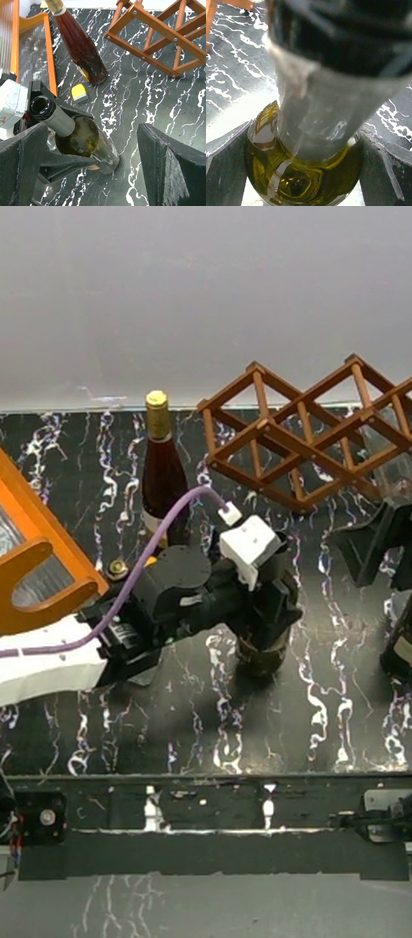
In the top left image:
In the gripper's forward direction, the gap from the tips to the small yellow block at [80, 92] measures 31.5 centimetres.
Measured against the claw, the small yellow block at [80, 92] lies left.
